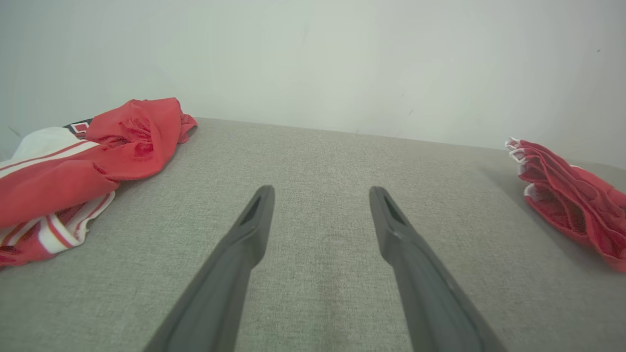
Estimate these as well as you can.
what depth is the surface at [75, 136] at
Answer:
0.251 metres
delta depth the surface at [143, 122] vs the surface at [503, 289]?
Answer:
0.103 metres
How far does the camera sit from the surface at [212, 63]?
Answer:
0.510 metres
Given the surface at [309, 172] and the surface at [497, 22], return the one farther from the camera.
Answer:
the surface at [497, 22]
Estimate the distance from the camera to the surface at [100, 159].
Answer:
0.238 metres
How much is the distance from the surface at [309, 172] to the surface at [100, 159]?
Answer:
0.217 metres
